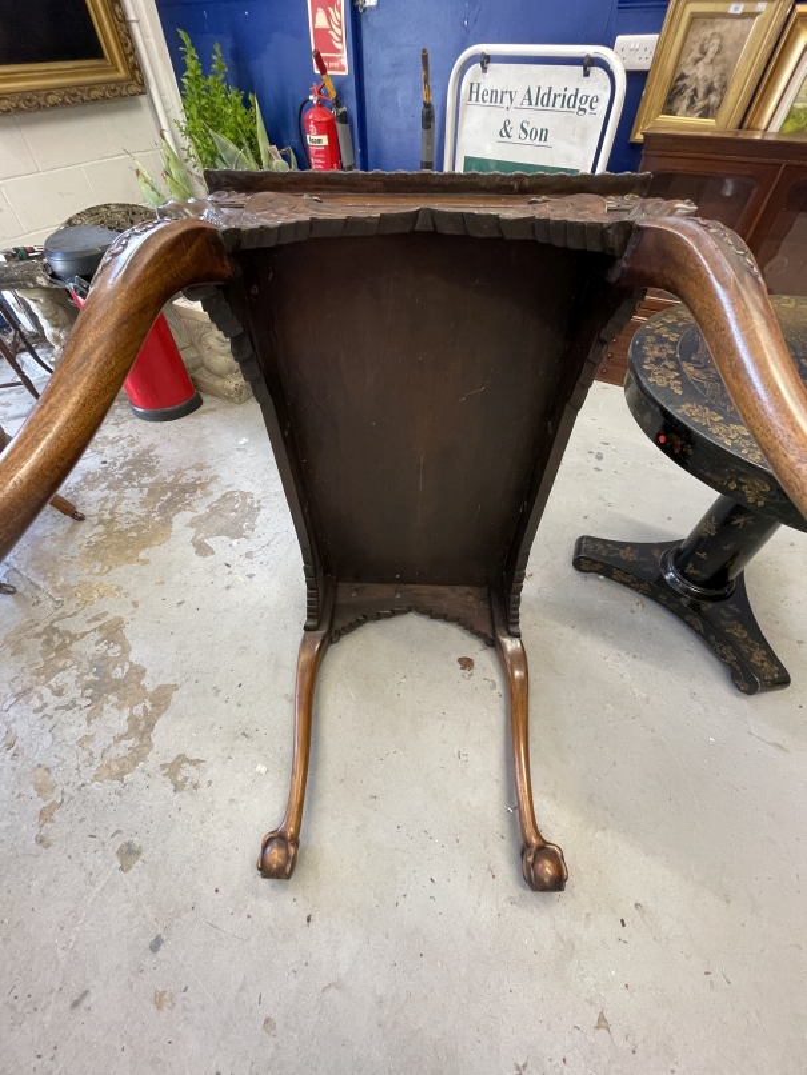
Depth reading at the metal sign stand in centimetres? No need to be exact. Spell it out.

One hundred seventy-four centimetres.

